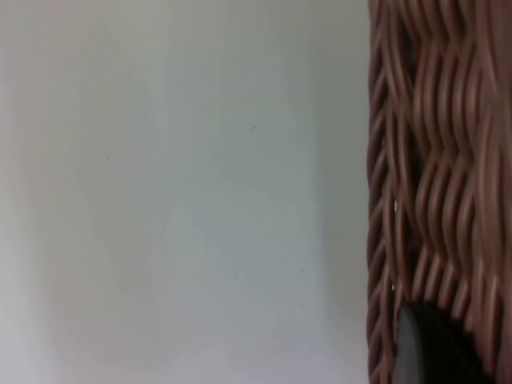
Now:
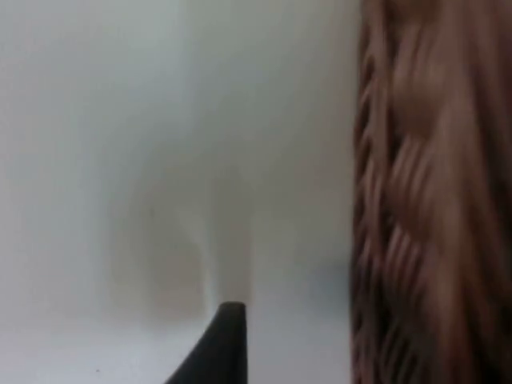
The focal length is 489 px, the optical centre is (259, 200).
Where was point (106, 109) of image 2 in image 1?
[106, 25]
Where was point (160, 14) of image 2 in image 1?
out of view
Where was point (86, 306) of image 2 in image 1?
[103, 126]
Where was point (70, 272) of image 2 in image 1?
[94, 106]
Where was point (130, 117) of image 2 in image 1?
[117, 29]
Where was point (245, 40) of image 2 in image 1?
out of view
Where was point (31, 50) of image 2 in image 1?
out of view
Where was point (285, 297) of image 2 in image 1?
[209, 134]
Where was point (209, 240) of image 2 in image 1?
[163, 96]
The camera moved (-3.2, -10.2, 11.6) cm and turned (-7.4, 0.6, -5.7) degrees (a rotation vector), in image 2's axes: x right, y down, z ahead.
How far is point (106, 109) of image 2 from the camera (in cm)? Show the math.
In image 1: (106, 25)
Lens distortion: small
Corrected for the turn = (106, 25) rotated by (7.4, -0.6, 5.7) degrees = (114, -67)
Disparity in y = -67 - 109 = -176 px
Pixels from centre = -67 - 200 = -267 px
Depth = (focal length × move down - pixels from centre × move ahead) / disparity = (489 × (-10.2) - (-267) × 11.6) / (-176) = (-4987.8 - (-3097.2)) / (-176) = -1890.6 / (-176) = 10.7 cm
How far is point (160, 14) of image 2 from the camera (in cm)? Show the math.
In image 1: out of view, so can't triangulate
Estimated depth ≈ 11.0 cm
